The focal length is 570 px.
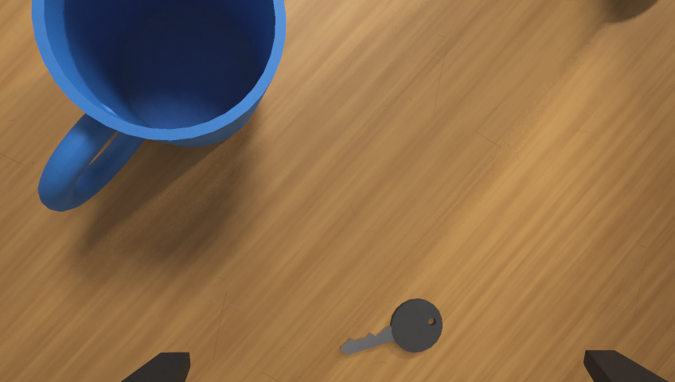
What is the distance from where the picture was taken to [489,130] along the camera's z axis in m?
0.288

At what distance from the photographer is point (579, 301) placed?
0.304 m

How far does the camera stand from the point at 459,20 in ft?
0.925

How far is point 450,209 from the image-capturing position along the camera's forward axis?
28.7cm

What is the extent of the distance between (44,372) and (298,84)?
17.5 cm

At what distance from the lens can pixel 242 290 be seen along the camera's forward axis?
270mm

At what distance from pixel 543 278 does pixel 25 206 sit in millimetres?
254

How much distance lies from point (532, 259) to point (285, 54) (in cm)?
16.5

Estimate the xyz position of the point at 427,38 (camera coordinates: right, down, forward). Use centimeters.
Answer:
(4.4, -7.5, 28.0)

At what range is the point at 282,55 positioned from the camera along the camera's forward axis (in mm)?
267

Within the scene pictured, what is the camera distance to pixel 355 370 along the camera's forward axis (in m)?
0.283

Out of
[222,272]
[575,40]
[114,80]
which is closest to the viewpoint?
[114,80]

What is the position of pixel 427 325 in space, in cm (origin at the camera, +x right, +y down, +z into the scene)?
(4.5, 6.8, 28.6)

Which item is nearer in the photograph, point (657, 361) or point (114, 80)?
point (114, 80)

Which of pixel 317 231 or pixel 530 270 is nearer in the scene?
pixel 317 231

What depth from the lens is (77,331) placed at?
0.257 meters

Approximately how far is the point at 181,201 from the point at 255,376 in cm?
9.1
